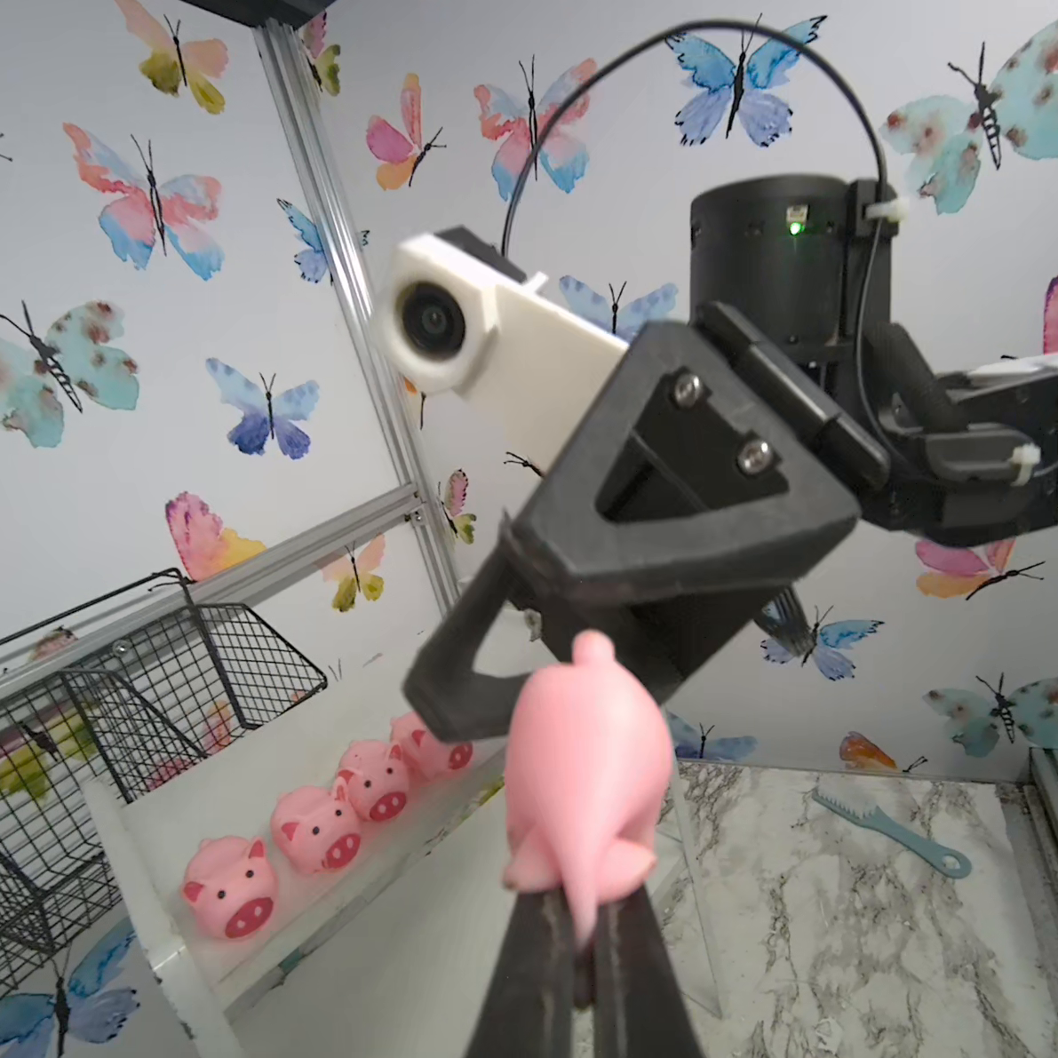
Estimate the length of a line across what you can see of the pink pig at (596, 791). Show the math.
Real size ≈ 2.2 cm
Endpoints: (506, 775), (661, 803)
Size in the image = √((661 - 506)² + (803 - 775)²) = 158 px
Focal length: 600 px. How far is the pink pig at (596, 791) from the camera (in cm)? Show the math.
Depth = focal length × real size / size in the image = 600 × 2.2 / 158 = 8.4 cm
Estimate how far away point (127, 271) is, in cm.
55.8
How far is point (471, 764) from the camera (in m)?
0.313
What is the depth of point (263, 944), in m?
0.238
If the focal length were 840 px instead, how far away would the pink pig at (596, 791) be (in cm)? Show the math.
Depth = focal length × real size / size in the image = 840 × 2.2 / 158 = 11.7 cm
